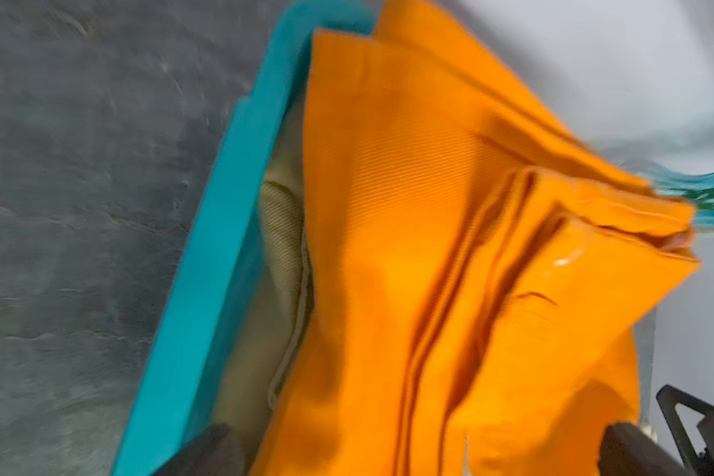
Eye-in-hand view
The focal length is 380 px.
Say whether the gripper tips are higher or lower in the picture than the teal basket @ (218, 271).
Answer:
lower
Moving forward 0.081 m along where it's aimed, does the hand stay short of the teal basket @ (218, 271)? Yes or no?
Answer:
no
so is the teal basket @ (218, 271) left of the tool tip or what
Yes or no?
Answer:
yes
